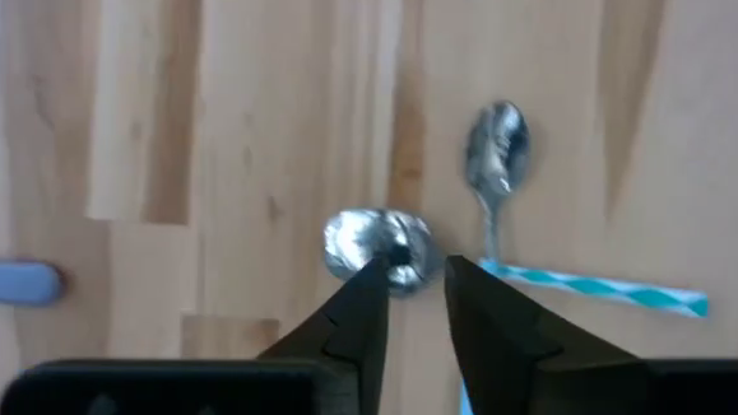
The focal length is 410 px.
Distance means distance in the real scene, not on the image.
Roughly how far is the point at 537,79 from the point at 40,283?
0.24 meters

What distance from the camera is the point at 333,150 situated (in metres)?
0.18

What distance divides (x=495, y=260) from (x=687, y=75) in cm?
12.5

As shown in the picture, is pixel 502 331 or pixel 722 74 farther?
pixel 722 74

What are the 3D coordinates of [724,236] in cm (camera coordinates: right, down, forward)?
(16.8, 1.4, 18.7)

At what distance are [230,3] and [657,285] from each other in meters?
0.23

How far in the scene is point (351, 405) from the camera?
1.74 inches

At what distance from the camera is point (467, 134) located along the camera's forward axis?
0.606 feet

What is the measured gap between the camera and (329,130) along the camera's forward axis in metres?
0.18

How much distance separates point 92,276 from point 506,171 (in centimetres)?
18.9

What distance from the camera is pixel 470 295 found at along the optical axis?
0.269 ft

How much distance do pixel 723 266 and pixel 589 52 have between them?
0.12m

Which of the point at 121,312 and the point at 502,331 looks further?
the point at 121,312

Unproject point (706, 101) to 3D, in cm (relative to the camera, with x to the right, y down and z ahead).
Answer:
(15.8, -5.0, 18.5)

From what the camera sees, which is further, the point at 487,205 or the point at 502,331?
the point at 487,205

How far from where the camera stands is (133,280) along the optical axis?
0.18 m

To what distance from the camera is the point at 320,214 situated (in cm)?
18.5

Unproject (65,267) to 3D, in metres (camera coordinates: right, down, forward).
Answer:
(-0.133, 0.027, 0.184)

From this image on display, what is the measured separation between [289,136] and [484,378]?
137mm

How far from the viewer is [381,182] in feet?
0.61

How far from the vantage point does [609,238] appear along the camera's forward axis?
0.19 meters
